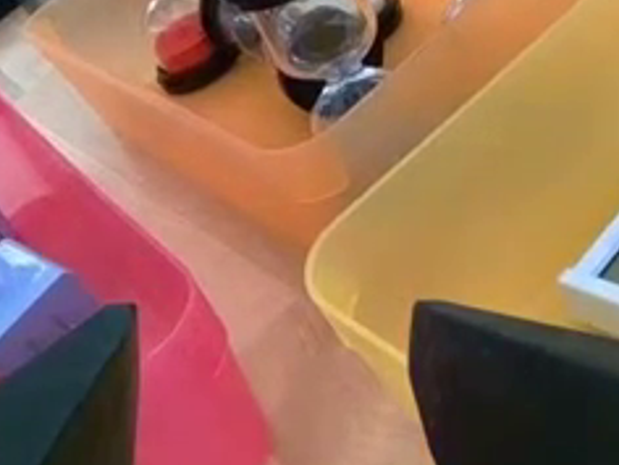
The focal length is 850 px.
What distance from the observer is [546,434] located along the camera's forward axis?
0.251 feet

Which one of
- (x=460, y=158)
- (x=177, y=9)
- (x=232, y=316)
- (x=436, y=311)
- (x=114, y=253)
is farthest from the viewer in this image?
(x=177, y=9)

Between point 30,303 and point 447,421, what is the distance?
24.3cm

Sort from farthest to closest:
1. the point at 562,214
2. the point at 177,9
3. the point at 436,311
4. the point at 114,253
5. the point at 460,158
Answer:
the point at 177,9, the point at 114,253, the point at 562,214, the point at 460,158, the point at 436,311

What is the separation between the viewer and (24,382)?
0.260 ft

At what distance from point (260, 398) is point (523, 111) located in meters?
0.119

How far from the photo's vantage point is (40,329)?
311 mm

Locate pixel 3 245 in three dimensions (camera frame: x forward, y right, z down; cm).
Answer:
(34.4, -12.8, 0.6)

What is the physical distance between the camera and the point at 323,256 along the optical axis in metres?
0.202

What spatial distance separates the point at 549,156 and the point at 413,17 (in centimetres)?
17.4

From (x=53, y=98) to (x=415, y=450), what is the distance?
35.9cm

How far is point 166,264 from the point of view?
9.00 inches

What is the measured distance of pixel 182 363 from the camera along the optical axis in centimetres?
20.6

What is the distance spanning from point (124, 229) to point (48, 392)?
184 mm

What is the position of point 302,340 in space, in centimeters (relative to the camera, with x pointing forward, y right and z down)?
(28.3, -0.3, 3.5)

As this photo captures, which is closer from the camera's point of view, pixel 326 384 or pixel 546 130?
pixel 546 130

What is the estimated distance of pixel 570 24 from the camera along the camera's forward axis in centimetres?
22.6

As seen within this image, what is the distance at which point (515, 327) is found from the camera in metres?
0.092

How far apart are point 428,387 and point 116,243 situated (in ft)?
0.915

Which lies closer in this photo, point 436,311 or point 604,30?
point 436,311

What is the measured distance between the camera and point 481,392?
0.089m

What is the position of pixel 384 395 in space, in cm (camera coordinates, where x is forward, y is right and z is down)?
(25.4, 2.1, 4.7)
